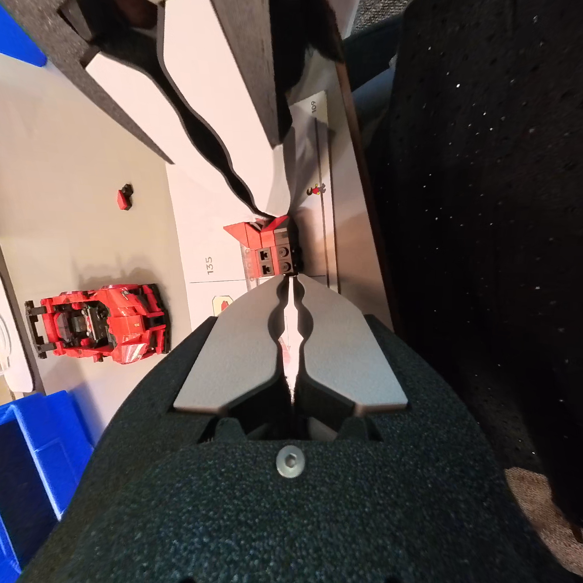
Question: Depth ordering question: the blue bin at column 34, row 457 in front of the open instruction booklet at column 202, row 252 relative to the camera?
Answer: no

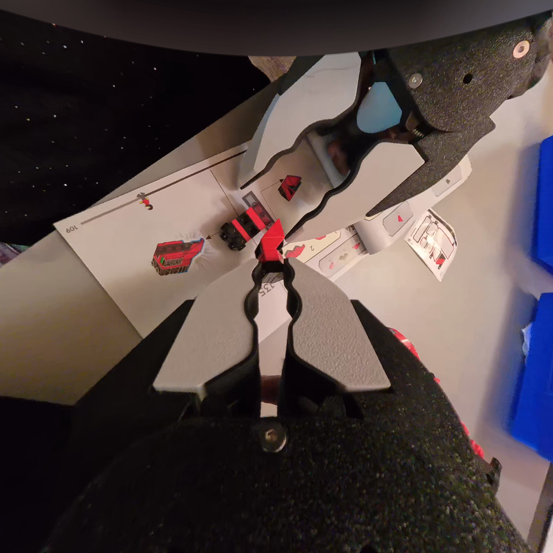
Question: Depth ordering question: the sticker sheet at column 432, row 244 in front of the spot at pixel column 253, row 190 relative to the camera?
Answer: no

